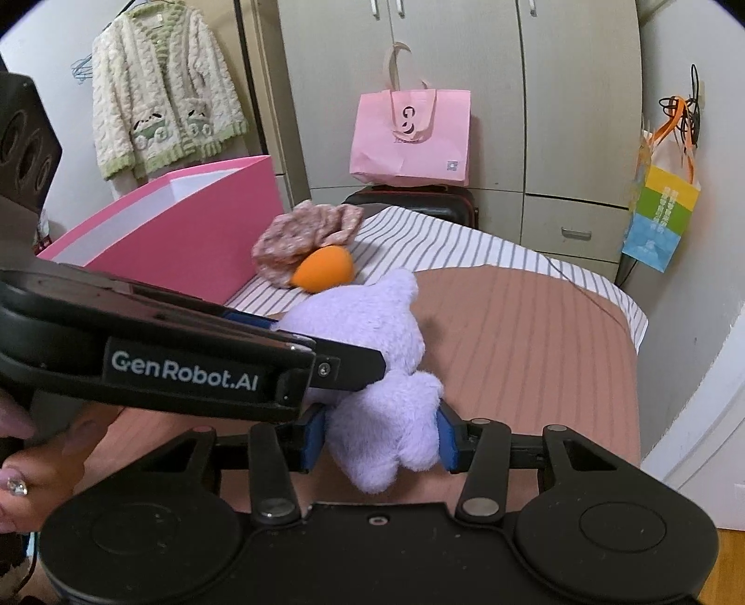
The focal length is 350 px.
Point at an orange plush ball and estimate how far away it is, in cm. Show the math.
Pixel: (329, 267)
Endpoints: (291, 278), (352, 260)
Span in pixels = √((352 - 291)² + (278 - 260)²) = 64 px
Real span ≈ 5.5 cm
Depth = focal length × real span / span in pixels = 350 × 5.5 / 64 = 30.1 cm
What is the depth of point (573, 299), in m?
0.267
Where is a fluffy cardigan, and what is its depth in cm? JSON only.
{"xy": [166, 104], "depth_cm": 79.2}
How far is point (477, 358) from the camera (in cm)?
22.7
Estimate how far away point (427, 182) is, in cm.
82.7
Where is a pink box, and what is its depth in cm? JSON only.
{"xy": [187, 231], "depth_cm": 24.8}
